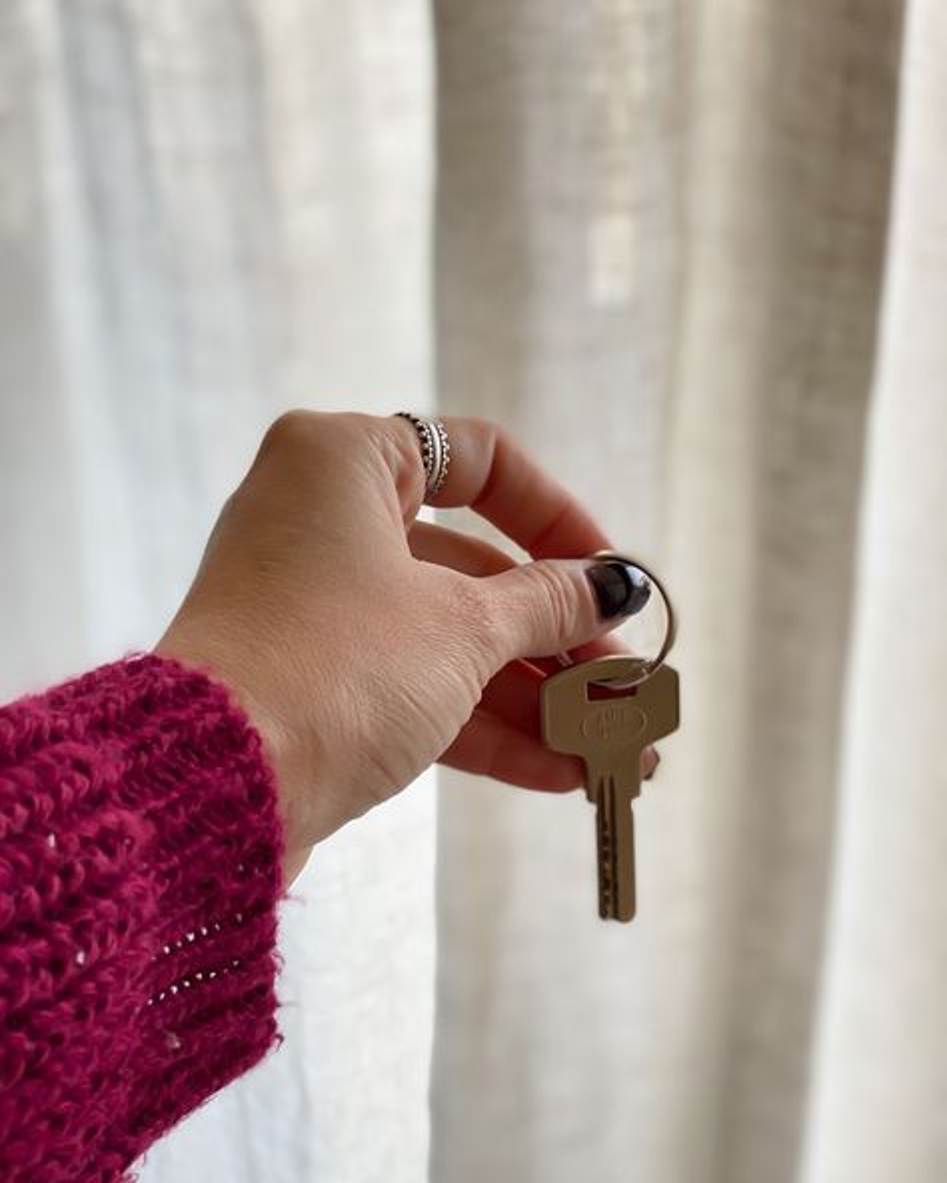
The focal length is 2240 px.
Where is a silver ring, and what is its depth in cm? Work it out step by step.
Pixel: (430, 452)
Opposite edges: (422, 416), (438, 492)
Span in pixels = √((438 - 422)² + (492 - 416)²) = 78 px
True span ≈ 1.7 cm
Distance from the camera = focal length · true span / span in pixels = 2240 · 1.7 / 78 = 48.8 cm
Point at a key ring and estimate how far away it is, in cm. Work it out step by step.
Pixel: (668, 624)
Opposite edges: (630, 688), (640, 564)
Span in pixels = √((640 - 630)² + (688 - 564)²) = 124 px
True span ≈ 2.7 cm
Distance from the camera = focal length · true span / span in pixels = 2240 · 2.7 / 124 = 48.8 cm
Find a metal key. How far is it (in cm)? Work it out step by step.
Pixel: (610, 754)
Opposite edges: (608, 656), (618, 918)
Span in pixels = √((618 - 608)² + (918 - 656)²) = 262 px
True span ≈ 5.8 cm
Distance from the camera = focal length · true span / span in pixels = 2240 · 5.8 / 262 = 49.6 cm
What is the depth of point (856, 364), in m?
0.50
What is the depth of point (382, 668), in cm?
44.1
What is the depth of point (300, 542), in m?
0.44
